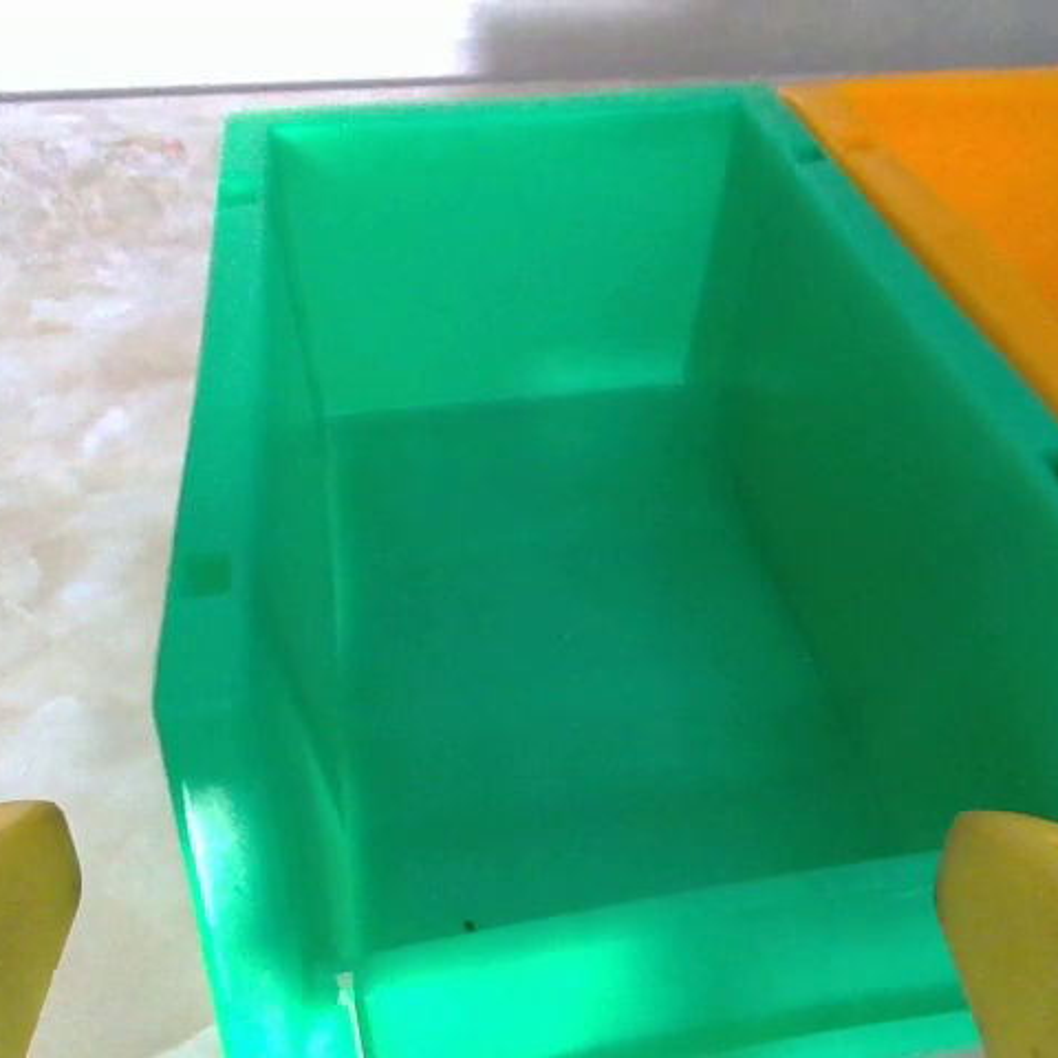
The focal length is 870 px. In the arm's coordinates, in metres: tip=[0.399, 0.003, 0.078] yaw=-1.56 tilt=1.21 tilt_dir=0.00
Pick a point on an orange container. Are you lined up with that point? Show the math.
Orange container: pixel (1054, 192)
Spot straight below the gripper: (502, 908)
Gap right in the image ≈ 0.137 m
Gap up in the image ≈ 0.173 m
Image right, in the arm's axes = (cos(yaw), sin(yaw)) = (cos(-1.56), sin(-1.56)) = (0.011, -1.000)
Image up, in the arm's axes = (-sin(yaw), cos(yaw)) = (1.000, 0.011)
Move = gap right × image right + gap up × image up = 0.137 × (0.011, -1.000) + 0.173 × (1.000, 0.011) = (0.175, -0.135) m
New position = tip + move = (0.399, 0.003) + (0.175, -0.135) = (0.574, -0.132) m
Distance to move = √(0.175² + (-0.135)²) = 0.221 m
Lined up (within 0.02 m)? 0.221 ≥ 0.02, so no
